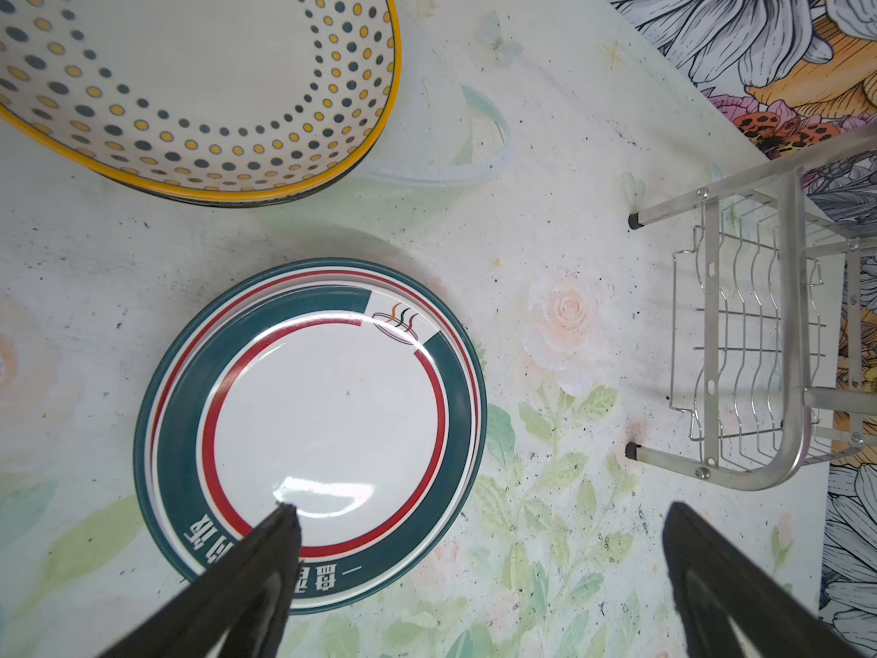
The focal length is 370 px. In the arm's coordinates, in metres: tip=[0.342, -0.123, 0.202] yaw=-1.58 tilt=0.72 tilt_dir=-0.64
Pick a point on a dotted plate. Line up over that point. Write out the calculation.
Dotted plate: pixel (199, 86)
Spot straight below the gripper: (361, 421)
Gap right in the picture: about -0.094 m
Gap up in the picture: about 0.181 m
Picture right, in the arm's axes = (cos(yaw), sin(yaw)) = (cos(-1.58), sin(-1.58)) = (-0.009, -1.000)
Picture up, in the arm's axes = (-sin(yaw), cos(yaw)) = (1.000, -0.009)
Move = gap right * picture right + gap up * picture up = -0.094 * (-0.009, -1.000) + 0.181 * (1.000, -0.009) = (0.182, 0.092) m
Target = tip + move = (0.342, -0.123) + (0.182, 0.092) = (0.524, -0.031) m
Length of the move = sqrt(0.182^2 + 0.092^2) = 0.204 m
Lined up to begin with (within 0.02 m)? 0.204 >= 0.02, so no
